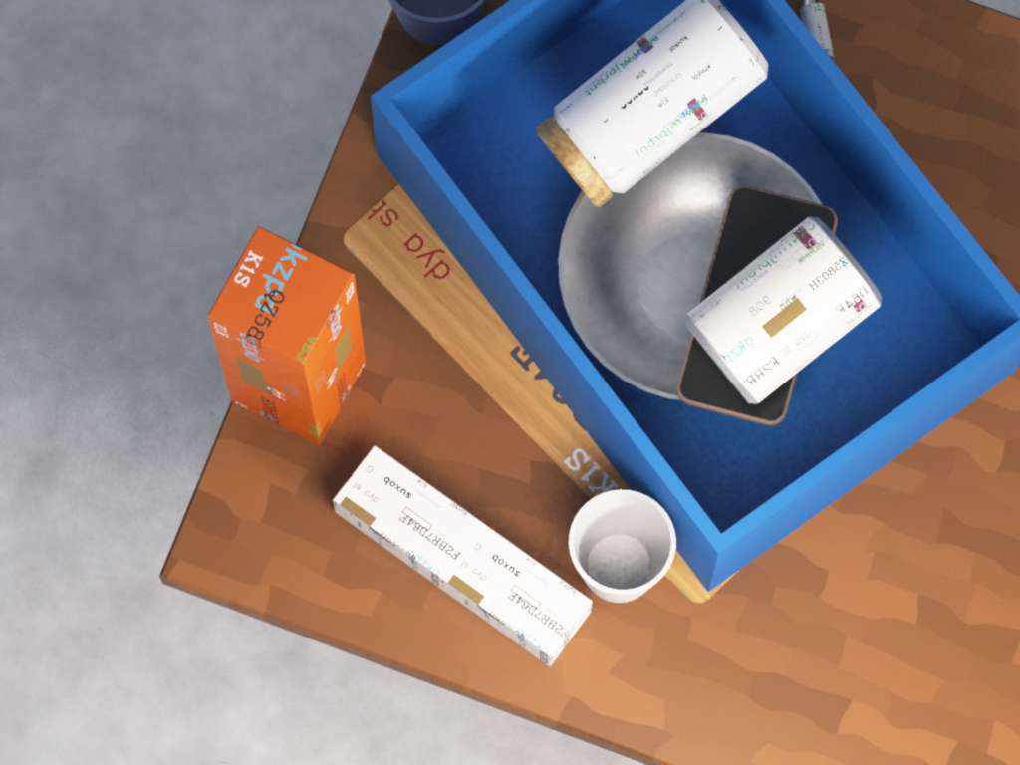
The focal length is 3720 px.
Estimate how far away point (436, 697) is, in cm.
308.6
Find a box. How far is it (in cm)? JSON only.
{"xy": [462, 556], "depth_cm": 244.1}
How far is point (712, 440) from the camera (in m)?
2.497
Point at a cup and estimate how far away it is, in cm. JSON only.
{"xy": [622, 544], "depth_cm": 247.8}
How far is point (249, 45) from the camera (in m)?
3.236
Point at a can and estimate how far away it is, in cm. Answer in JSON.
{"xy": [783, 310], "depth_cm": 237.2}
